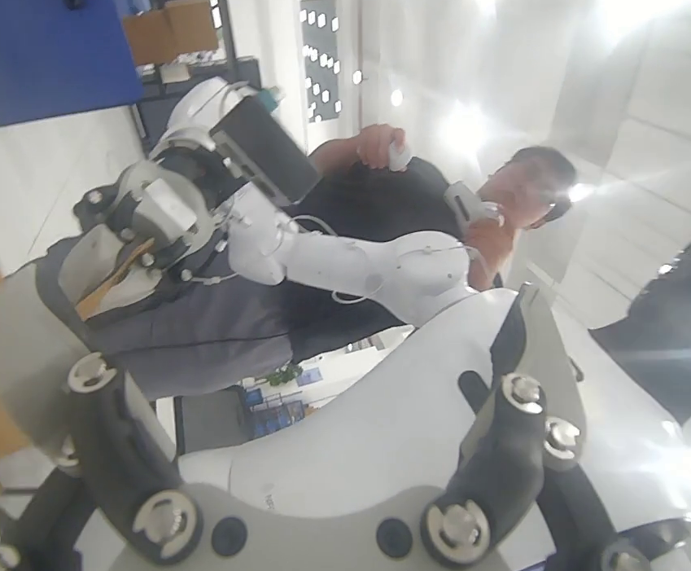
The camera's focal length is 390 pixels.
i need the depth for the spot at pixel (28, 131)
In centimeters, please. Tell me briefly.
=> The estimated depth of the spot at pixel (28, 131) from the camera is 184.0 centimeters.
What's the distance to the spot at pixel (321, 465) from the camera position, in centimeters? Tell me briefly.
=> The distance from the camera to the spot at pixel (321, 465) is 40.2 centimeters.
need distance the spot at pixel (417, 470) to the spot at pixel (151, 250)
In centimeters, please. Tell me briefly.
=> Between the spot at pixel (417, 470) and the spot at pixel (151, 250), the distance is 29.8 centimeters.
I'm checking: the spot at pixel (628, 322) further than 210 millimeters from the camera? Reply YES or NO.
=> YES.
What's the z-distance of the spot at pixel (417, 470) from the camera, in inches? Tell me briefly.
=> Looking through the camera, the spot at pixel (417, 470) is about 14.4 inches away.
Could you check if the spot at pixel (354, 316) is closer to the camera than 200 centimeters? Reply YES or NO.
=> YES.
